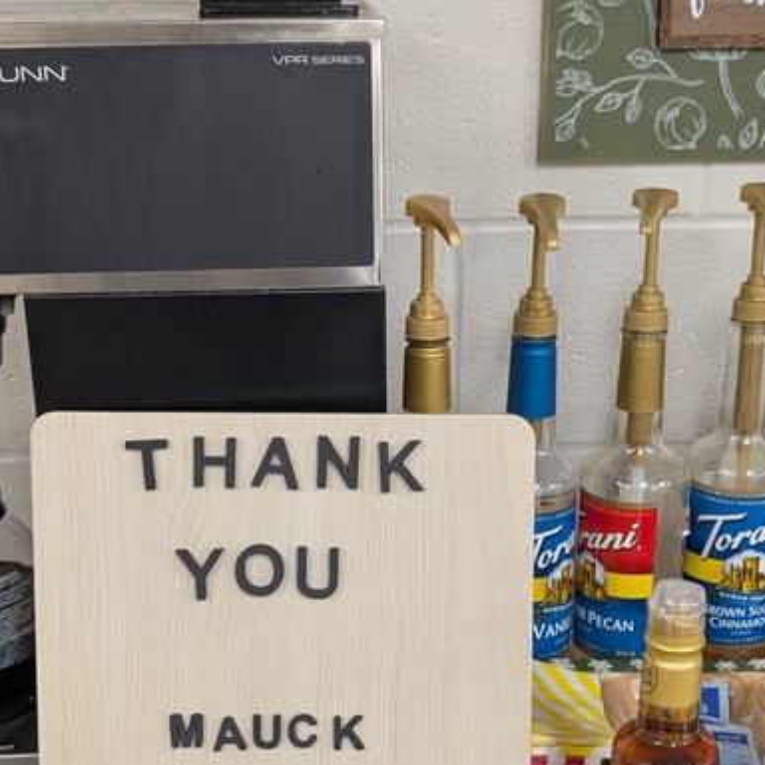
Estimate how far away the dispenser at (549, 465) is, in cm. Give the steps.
Endpoints: (533, 192), (555, 662)
True size ~ 34.4 cm
Size in pixels = sqrt((555 - 533)**2 + (662 - 192)**2) = 471 px
Focal length ~ 1420 px
Depth = focal length * true size / size in pixels = 1420 * 34.4 / 471 = 103.7 cm
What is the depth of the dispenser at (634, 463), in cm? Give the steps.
Endpoints: (661, 187), (616, 668)
True size ~ 34.6 cm
Size in pixels = sqrt((661 - 616)**2 + (668 - 187)**2) = 483 px
Depth = focal length * true size / size in pixels = 1420 * 34.6 / 483 = 101.7 cm
